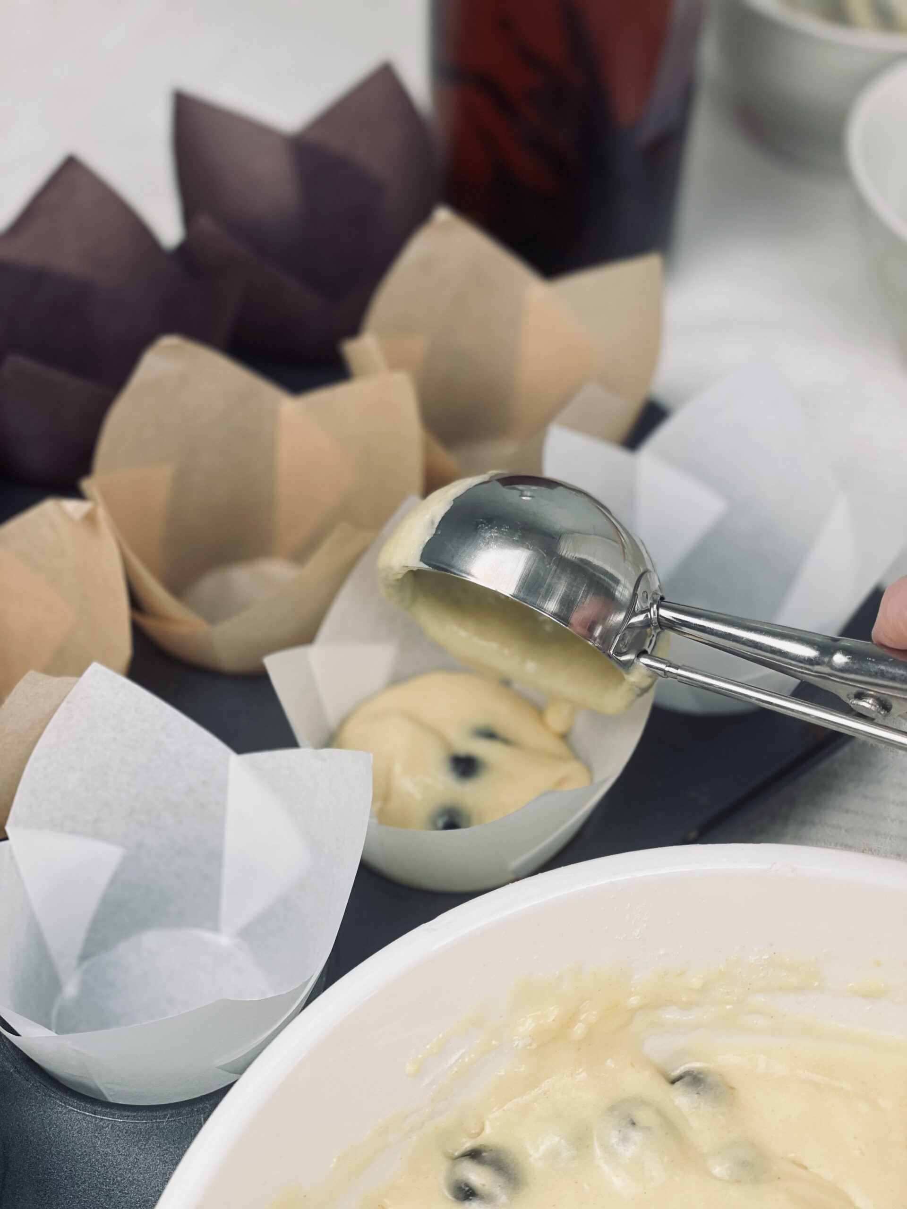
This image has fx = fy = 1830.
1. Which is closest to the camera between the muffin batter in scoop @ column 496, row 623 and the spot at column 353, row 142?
muffin batter in scoop @ column 496, row 623
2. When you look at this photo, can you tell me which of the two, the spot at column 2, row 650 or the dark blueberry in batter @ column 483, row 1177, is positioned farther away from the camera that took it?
spot at column 2, row 650
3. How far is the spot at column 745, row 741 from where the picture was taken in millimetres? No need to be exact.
403
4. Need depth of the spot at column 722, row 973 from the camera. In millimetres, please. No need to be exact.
341
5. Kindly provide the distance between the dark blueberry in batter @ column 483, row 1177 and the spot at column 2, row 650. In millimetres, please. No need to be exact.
151
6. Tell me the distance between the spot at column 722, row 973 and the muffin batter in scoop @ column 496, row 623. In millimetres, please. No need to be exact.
88
